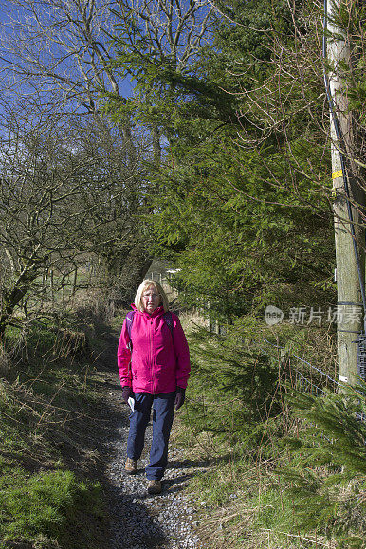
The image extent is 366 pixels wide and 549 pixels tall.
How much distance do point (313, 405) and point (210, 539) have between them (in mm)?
2204

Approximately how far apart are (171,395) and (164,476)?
1.03m

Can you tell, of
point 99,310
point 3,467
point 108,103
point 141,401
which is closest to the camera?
point 3,467

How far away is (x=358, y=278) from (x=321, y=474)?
1.51 metres

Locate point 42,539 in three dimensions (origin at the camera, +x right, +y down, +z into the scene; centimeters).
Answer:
(-99, 186, 315)

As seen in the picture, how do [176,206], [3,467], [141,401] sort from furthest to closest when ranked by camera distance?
[176,206], [141,401], [3,467]

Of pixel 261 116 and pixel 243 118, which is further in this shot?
pixel 243 118

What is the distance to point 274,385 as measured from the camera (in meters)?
4.42

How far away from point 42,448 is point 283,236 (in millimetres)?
3408

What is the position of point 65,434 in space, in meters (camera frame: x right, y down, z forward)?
(-1.45, 1.99, 5.67)

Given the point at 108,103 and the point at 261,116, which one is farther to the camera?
the point at 108,103

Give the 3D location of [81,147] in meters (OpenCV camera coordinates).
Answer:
(-2.35, -2.90, 11.09)

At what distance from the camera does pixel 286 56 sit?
395cm

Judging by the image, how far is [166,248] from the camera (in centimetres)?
920

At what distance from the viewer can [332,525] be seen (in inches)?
97.8

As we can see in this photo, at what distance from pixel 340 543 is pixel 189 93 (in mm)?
6045

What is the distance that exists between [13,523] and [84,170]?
6.60 m

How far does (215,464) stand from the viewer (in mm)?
4973

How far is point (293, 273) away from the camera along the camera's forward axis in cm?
543

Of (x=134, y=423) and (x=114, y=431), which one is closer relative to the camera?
(x=134, y=423)

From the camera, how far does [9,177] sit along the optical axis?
767 centimetres

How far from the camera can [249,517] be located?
12.0 ft

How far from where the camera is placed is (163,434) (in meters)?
4.75
